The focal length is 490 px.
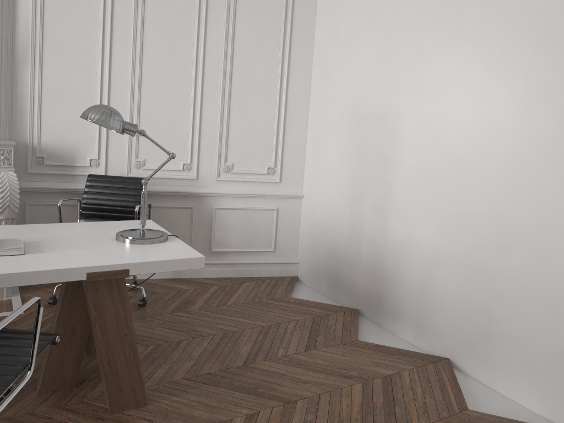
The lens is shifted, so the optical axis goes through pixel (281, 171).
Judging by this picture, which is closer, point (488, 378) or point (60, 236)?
point (60, 236)

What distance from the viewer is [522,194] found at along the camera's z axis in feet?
8.90

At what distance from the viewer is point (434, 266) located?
323 centimetres

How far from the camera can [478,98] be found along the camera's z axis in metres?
2.96

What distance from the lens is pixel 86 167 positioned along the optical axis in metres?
4.03

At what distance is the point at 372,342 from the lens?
3.38 metres

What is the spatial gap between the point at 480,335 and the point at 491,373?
21 cm

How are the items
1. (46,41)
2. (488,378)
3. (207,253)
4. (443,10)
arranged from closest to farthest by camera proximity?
(488,378)
(443,10)
(46,41)
(207,253)

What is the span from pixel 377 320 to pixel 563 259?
1.54 m

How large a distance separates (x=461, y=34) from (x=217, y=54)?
6.72 feet

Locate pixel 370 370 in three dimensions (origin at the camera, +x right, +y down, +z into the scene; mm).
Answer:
(524, 1177, 2888)

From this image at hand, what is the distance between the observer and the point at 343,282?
4.04 m

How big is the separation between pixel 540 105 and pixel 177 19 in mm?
2859

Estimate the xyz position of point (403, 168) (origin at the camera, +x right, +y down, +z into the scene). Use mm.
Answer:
(868, -23, 3479)

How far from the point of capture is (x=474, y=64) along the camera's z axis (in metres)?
2.99

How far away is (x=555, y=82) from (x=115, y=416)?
9.03 ft

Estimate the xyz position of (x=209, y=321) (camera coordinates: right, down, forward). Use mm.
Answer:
(-513, 1053, 3420)

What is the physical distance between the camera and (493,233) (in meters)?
2.86

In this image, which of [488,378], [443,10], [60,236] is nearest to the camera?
[60,236]

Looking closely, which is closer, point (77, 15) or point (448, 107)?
point (448, 107)

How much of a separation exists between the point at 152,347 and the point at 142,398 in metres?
0.63

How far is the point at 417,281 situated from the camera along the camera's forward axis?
335cm

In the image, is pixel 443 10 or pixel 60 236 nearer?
pixel 60 236
